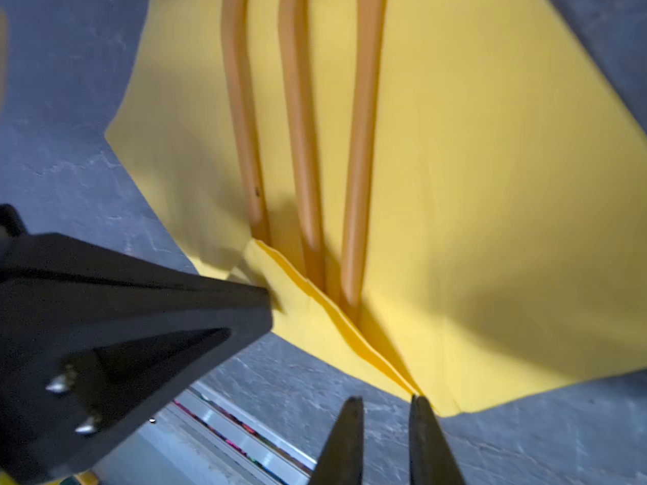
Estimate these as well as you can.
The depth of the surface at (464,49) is 3.3 inches.
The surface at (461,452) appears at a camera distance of 5.3 inches.
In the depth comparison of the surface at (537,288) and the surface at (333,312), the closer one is the surface at (537,288).
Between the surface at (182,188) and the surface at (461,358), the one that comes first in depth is the surface at (461,358).
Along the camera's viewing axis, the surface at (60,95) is 10.1 inches out.
